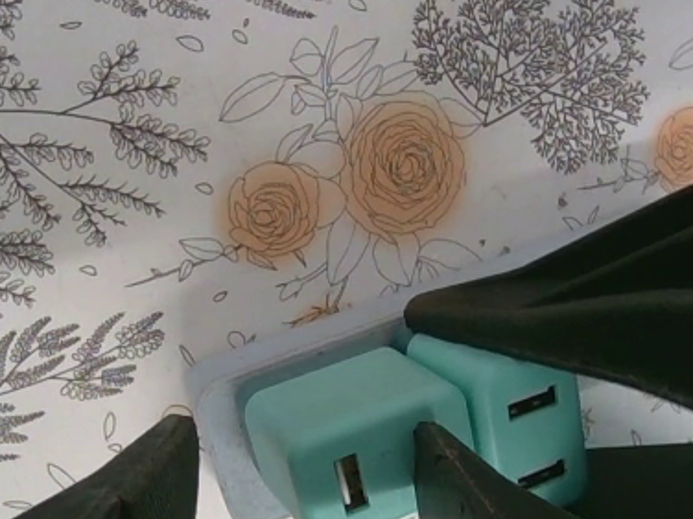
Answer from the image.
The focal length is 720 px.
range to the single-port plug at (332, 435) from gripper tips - 9 mm
